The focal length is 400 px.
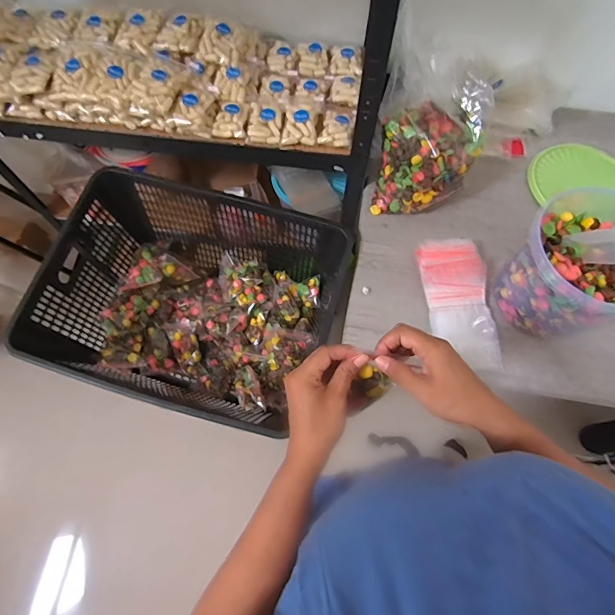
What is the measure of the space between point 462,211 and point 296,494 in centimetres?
66.2

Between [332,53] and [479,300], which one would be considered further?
[332,53]

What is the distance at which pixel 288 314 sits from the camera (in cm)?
91.0

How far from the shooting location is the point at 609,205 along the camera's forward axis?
2.169 feet

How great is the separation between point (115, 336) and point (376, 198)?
642mm

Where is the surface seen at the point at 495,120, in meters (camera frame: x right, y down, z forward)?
(0.412, -0.411, 0.893)

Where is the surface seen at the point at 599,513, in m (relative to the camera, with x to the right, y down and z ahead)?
(0.178, 0.126, 0.247)

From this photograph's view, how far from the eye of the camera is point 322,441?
38.4 cm

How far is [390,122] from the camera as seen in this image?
69.6 cm

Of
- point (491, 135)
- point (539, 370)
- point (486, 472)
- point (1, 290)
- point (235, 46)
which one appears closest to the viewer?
point (486, 472)

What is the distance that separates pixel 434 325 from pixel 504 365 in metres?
0.134

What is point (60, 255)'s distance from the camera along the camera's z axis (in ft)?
2.508

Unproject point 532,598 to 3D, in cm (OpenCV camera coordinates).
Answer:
(11.4, 14.8, 20.4)

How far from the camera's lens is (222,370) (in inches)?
36.18

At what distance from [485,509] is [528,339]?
548 millimetres

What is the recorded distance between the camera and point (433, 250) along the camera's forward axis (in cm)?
75.5

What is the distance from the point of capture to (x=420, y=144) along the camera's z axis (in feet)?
2.301

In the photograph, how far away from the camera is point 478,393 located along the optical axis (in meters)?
0.379

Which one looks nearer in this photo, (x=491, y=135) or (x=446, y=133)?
(x=446, y=133)

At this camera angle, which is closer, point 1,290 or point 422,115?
point 422,115

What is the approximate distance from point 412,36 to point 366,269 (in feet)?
1.216

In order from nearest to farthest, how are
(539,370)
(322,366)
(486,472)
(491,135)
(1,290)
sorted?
1. (486,472)
2. (322,366)
3. (539,370)
4. (491,135)
5. (1,290)

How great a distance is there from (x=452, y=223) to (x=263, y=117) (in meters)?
0.426
